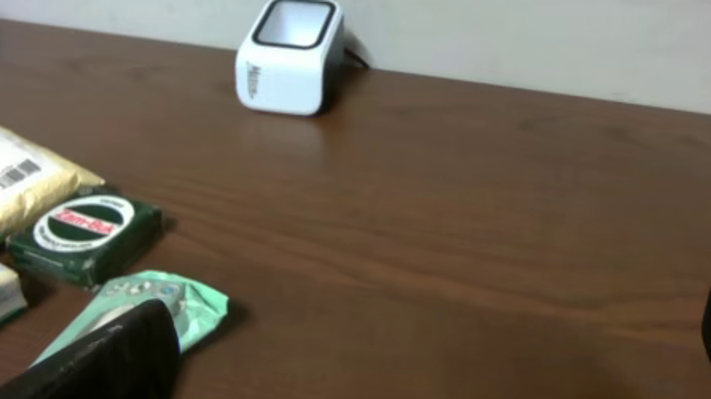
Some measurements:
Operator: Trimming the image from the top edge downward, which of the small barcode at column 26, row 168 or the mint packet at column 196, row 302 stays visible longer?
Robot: The mint packet.
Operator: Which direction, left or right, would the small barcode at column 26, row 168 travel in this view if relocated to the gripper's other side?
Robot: Right.
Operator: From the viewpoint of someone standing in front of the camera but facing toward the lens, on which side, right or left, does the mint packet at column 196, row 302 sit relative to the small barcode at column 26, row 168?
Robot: Left.
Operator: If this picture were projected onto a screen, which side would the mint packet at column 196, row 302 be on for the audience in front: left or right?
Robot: Left.
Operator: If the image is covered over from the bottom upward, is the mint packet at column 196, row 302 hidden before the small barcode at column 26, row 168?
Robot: Yes.
